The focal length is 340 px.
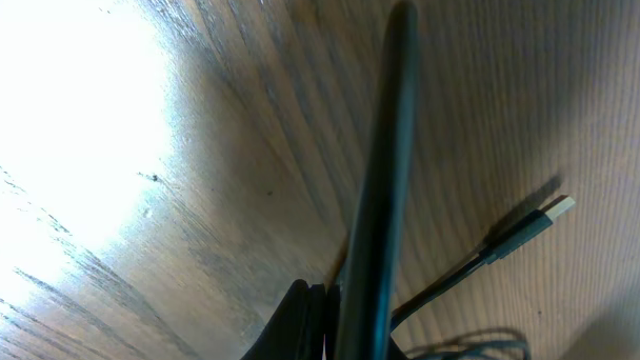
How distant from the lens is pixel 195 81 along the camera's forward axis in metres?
0.092

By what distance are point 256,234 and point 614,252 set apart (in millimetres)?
217

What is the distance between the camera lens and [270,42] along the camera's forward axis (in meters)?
0.093

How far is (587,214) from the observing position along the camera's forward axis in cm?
17.4

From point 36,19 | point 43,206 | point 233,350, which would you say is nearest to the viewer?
point 36,19

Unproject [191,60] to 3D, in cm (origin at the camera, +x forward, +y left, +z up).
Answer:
(9.0, 3.4, 3.1)

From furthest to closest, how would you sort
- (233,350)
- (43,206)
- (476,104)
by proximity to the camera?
(233,350), (476,104), (43,206)

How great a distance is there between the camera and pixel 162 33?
8.5cm

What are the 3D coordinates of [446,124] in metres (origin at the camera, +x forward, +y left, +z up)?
(0.122, -0.046, 0.020)

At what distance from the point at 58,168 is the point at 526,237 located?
0.619 feet

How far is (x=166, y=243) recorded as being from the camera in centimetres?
11.5

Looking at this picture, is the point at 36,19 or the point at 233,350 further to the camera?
the point at 233,350

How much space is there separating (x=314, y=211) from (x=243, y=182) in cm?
2.8

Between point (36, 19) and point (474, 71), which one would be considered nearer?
point (36, 19)

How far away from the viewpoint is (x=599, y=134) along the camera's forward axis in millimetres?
147

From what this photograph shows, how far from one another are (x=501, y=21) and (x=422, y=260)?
10.1cm

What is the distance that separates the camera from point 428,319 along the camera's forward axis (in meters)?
0.182

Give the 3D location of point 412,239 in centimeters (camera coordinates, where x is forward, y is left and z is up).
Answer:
(14.7, -4.0, -2.6)

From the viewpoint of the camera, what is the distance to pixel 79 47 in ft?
0.268

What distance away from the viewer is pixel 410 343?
0.619ft

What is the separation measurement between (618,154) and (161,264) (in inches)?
7.99

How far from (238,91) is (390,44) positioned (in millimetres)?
47
